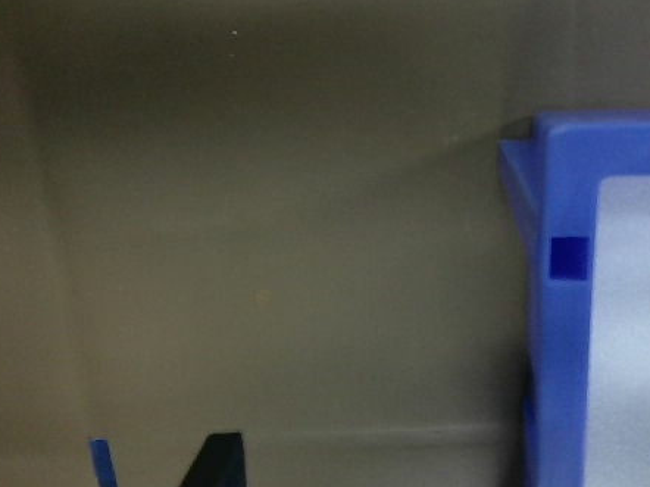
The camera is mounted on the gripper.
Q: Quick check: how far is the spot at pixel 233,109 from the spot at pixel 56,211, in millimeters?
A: 95 millimeters.
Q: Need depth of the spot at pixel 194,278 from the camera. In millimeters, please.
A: 315 millimeters.
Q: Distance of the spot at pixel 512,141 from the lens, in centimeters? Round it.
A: 27 centimeters.
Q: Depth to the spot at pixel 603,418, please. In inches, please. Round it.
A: 11 inches.
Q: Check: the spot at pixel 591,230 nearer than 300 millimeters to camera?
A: Yep.
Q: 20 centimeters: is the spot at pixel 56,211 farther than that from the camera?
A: Yep.
